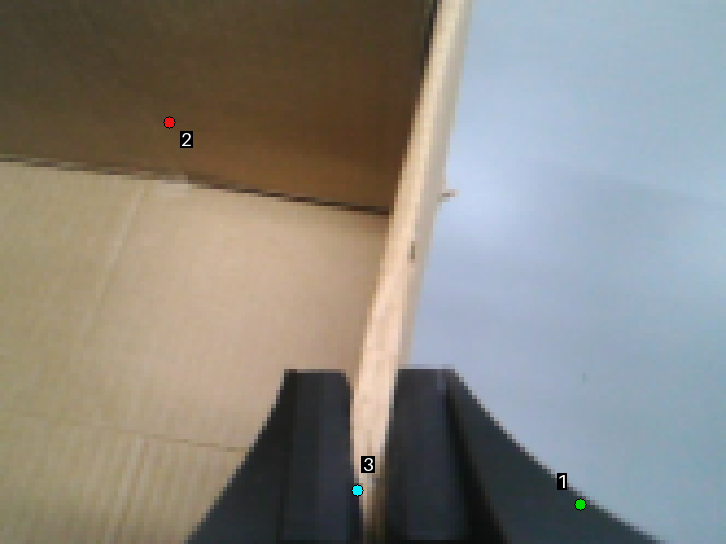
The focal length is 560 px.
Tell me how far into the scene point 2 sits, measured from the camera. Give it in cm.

28.8

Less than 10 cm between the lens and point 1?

Yep

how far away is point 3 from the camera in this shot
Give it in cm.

8.1

